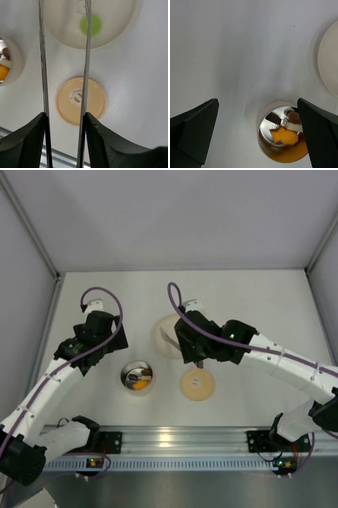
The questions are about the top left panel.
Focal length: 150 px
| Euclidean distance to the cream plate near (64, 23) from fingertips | 24.6 centimetres |
